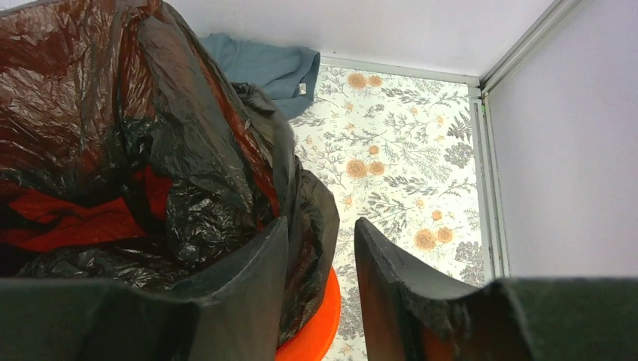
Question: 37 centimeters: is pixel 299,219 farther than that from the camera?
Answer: No

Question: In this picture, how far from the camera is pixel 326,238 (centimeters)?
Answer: Roughly 17.4 centimeters

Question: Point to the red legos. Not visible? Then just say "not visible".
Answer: not visible

